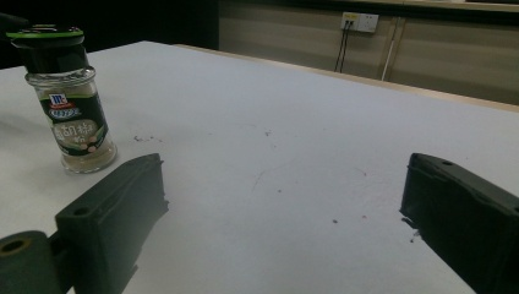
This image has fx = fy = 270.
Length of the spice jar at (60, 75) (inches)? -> 4.3 in.
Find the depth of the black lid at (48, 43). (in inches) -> 6.7 in.
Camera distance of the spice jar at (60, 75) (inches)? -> 7.1 in.
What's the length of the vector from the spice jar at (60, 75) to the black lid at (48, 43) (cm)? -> 2.1 cm.
